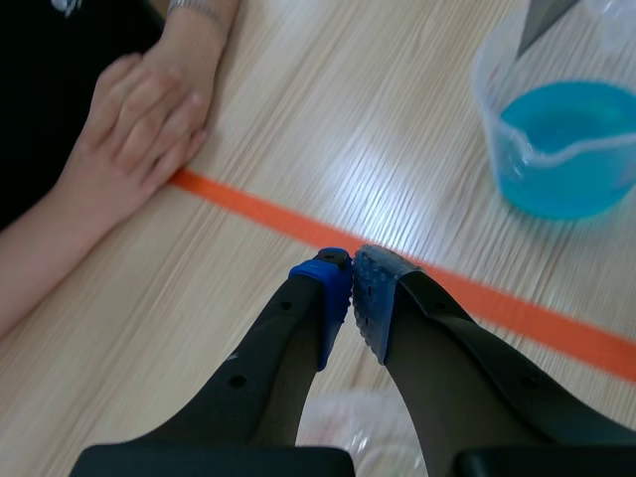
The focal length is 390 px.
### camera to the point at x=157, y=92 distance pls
33.2 cm

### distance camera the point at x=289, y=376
7.8 cm

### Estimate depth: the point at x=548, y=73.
26.2 cm

